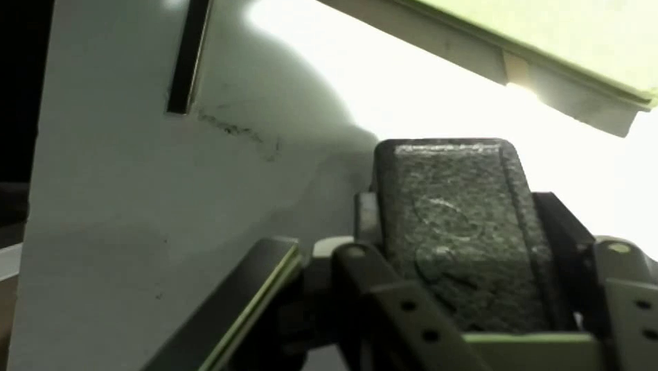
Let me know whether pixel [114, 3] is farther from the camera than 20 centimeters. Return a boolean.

true

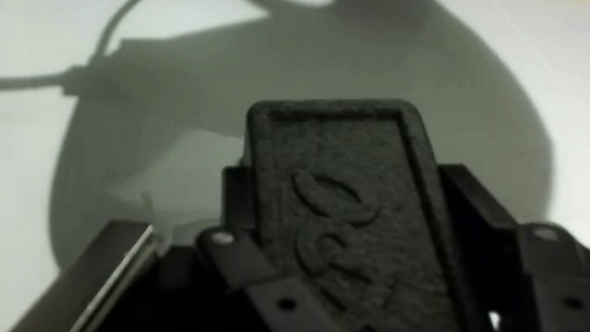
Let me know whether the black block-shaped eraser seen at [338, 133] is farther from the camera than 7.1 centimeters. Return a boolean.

true

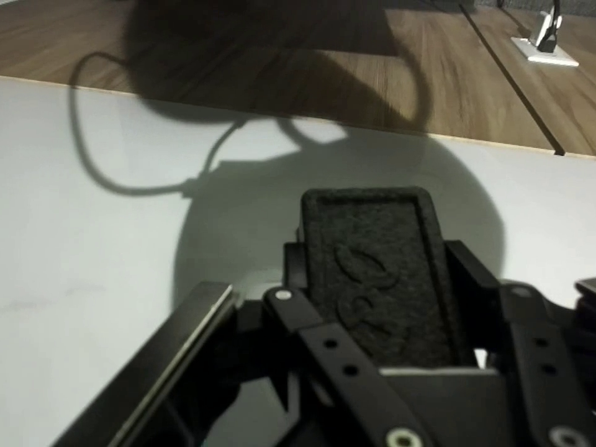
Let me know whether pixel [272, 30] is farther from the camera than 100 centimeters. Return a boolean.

false

